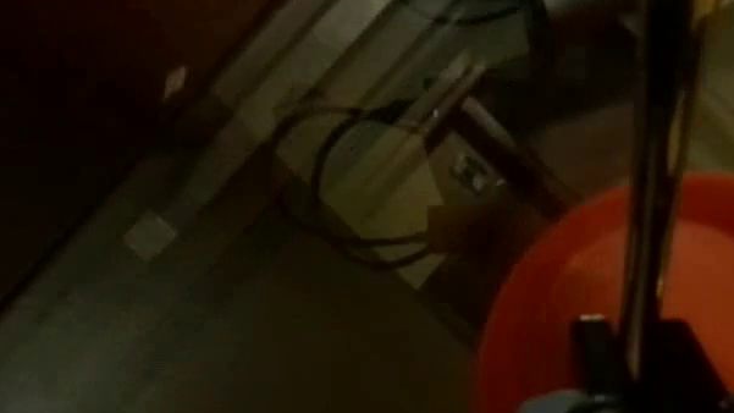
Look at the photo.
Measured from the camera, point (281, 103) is 36.6 cm away.
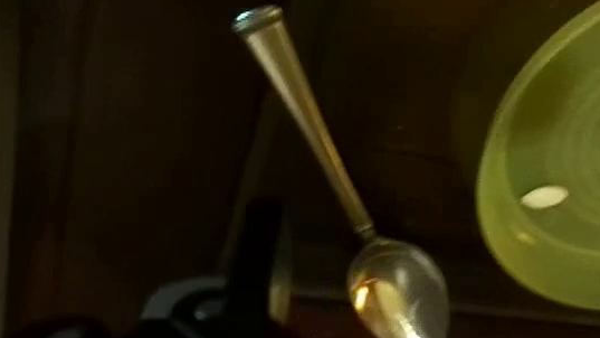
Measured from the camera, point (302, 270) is 38.8 cm away.
